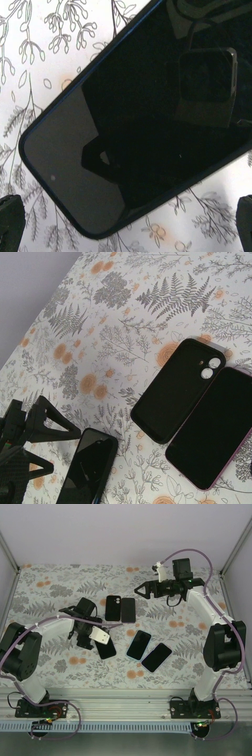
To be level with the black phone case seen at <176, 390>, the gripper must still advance 0.22 meters.
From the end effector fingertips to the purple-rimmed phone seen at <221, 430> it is 0.20 meters.
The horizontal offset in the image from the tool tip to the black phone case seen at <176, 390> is 0.05 meters right.
